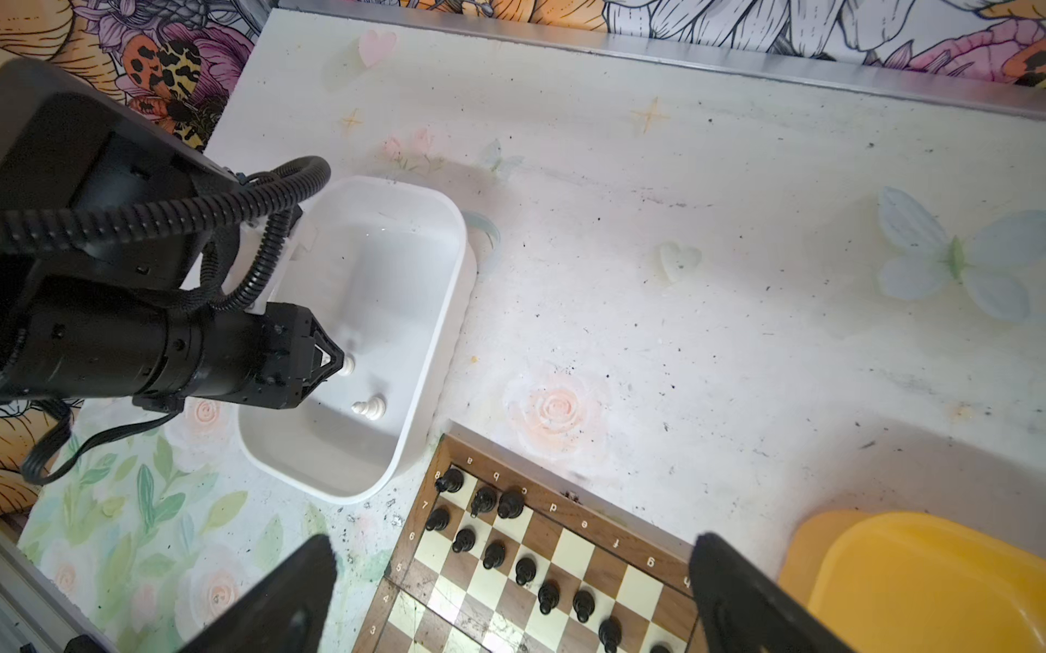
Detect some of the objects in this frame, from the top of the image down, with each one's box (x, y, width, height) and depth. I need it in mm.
white plastic bin: [239, 177, 237, 326]; 374 mm
white chess piece: [351, 396, 35, 25]; 340 mm
wooden chessboard: [354, 427, 353, 226]; 278 mm
black chess piece: [435, 467, 29, 26]; 301 mm
black chess piece: [470, 486, 27, 31]; 291 mm
black chess piece: [497, 489, 27, 30]; 286 mm
black chess piece: [425, 507, 25, 24]; 299 mm
black chess piece: [451, 528, 25, 25]; 290 mm
black chess piece: [483, 541, 23, 28]; 285 mm
black chess piece: [515, 557, 22, 29]; 278 mm
black chess piece: [538, 580, 22, 35]; 270 mm
black chess piece: [573, 590, 22, 33]; 265 mm

